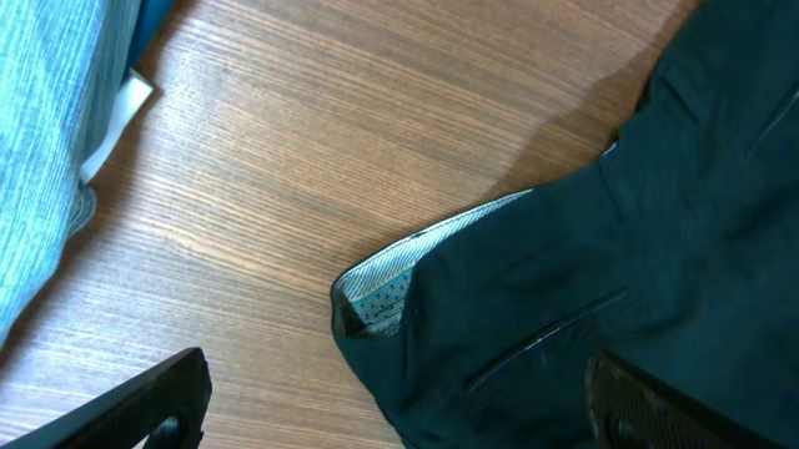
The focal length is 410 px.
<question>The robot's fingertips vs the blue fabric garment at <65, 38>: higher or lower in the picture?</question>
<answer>lower</answer>
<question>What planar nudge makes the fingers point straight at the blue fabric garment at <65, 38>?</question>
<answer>left by 0.133 m; up by 0.069 m</answer>
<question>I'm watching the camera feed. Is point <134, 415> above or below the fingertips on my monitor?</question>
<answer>below</answer>
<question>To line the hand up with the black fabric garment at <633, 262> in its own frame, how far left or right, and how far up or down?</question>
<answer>right by 0.157 m; down by 0.069 m</answer>
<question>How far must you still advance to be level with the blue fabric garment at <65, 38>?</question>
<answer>0.105 m</answer>
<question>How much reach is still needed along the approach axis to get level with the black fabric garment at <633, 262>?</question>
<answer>0.162 m</answer>
